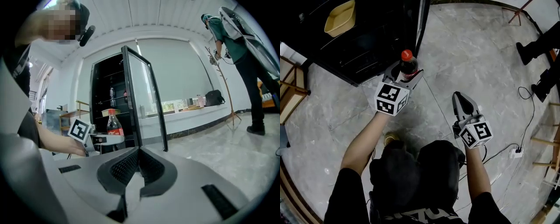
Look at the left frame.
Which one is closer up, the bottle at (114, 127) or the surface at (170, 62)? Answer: The bottle at (114, 127)
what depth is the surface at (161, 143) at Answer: 22.7 inches
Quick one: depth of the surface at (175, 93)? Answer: 45.4 inches
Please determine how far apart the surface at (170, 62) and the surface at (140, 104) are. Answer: 58.0 inches
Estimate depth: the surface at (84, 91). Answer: 49.5 inches
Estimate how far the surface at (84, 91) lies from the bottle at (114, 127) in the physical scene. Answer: 66.4 inches
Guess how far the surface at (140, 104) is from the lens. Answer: 17.9 inches
